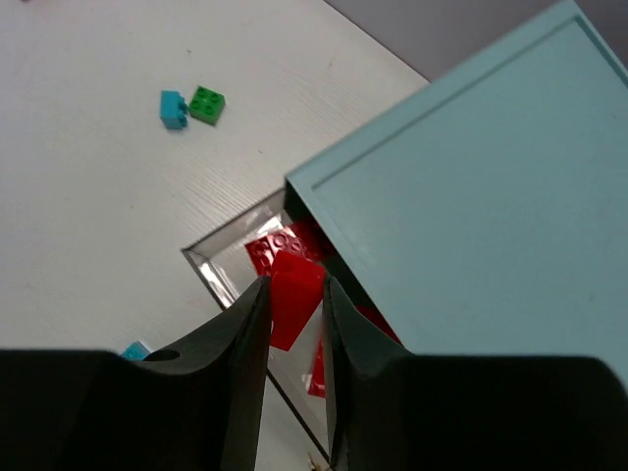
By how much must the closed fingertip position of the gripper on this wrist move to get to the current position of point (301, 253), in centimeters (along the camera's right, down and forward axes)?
(-0.2, -0.8, 11.7)

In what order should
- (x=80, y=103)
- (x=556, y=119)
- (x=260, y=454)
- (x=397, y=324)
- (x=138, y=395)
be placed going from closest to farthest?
1. (x=138, y=395)
2. (x=397, y=324)
3. (x=556, y=119)
4. (x=260, y=454)
5. (x=80, y=103)

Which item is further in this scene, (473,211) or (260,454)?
(260,454)

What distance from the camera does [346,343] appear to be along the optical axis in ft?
0.271

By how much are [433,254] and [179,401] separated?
7.66 inches

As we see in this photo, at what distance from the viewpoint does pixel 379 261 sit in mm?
218

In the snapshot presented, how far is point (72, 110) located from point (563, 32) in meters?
0.485

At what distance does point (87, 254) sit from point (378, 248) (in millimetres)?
350

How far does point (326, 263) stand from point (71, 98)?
0.378m

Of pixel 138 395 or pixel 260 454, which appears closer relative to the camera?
pixel 138 395

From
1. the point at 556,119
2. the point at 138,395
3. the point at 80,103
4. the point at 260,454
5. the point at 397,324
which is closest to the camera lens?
the point at 138,395

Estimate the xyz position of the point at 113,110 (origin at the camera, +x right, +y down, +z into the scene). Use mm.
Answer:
(-235, -153, 446)

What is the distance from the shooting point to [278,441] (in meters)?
0.415

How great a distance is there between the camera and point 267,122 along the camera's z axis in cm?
46.4

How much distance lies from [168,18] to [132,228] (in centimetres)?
26.4

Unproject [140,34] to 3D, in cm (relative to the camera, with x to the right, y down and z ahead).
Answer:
(-21.1, -25.1, 46.2)

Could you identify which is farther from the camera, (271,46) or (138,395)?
(271,46)

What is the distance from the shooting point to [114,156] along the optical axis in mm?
438

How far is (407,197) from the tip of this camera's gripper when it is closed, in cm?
10.6

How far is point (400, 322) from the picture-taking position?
8.47 inches

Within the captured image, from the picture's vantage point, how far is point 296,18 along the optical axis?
48.8 centimetres

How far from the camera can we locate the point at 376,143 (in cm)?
22.6

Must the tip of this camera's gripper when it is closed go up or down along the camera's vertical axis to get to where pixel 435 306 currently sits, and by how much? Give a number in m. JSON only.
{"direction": "down", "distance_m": 0.021}

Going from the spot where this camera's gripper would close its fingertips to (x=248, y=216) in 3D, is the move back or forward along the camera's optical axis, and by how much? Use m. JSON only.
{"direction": "forward", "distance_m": 0.086}

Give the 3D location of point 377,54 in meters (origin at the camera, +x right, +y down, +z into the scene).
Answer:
(0.081, -0.241, 0.493)

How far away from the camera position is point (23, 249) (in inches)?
16.28

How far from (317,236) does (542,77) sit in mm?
181
